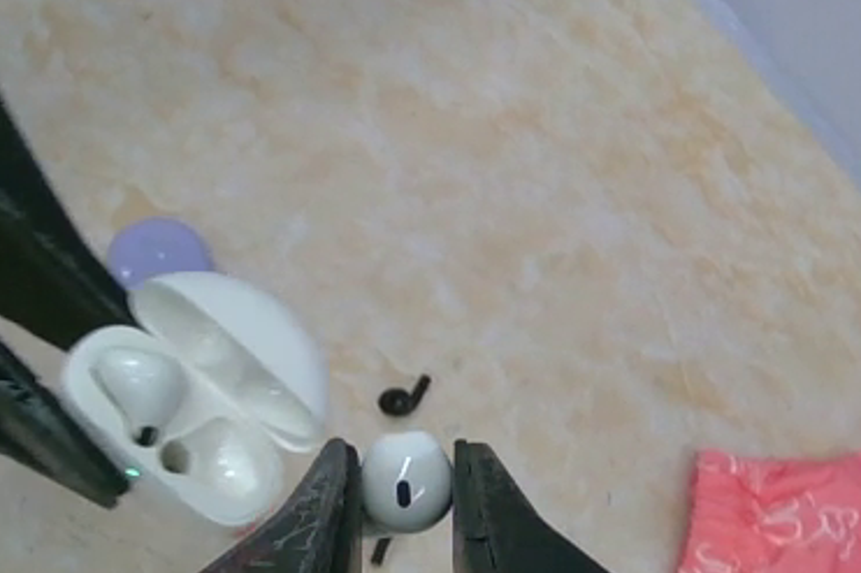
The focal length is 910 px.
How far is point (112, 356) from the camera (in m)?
0.170
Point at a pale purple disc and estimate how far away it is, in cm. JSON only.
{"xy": [149, 247], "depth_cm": 43.0}
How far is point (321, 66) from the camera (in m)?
0.540
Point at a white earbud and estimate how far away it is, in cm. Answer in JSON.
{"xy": [407, 467], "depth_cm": 14.0}
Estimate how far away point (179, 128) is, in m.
0.487
